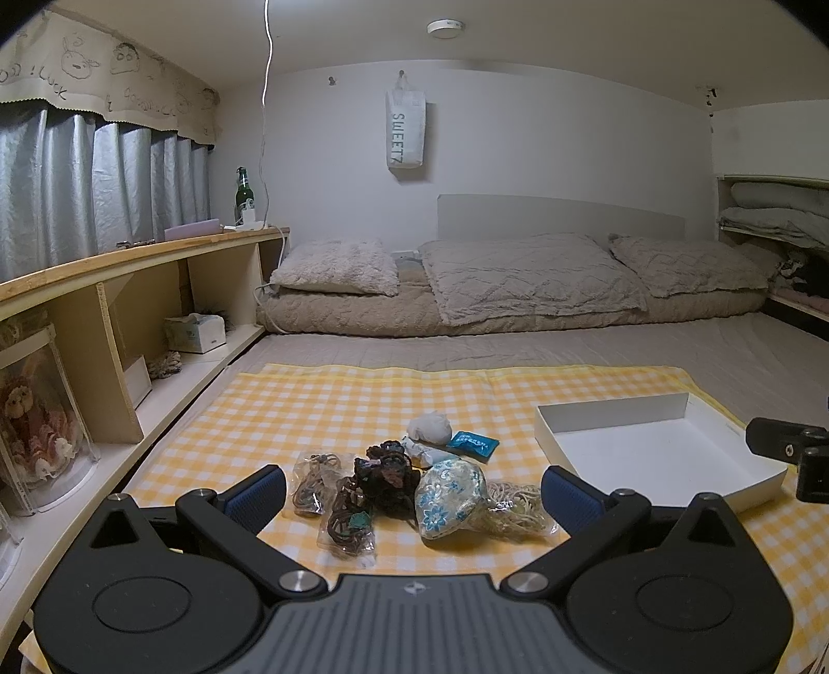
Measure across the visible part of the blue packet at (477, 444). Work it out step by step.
Physical span: about 6.5 cm
Edge pixels: (453, 437), (493, 450)
Apparent span = sqrt((493 - 453)^2 + (450 - 437)^2) = 42 px
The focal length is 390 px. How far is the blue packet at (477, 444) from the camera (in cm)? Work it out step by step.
Distance = focal length * physical span / apparent span = 390 * 6.5 / 42 = 60.4 cm
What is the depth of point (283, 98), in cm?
113.6
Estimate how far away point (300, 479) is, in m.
0.463
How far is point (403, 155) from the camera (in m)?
1.177
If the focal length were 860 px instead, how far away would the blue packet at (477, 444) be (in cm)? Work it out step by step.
Distance = focal length * physical span / apparent span = 860 * 6.5 / 42 = 133.1 cm
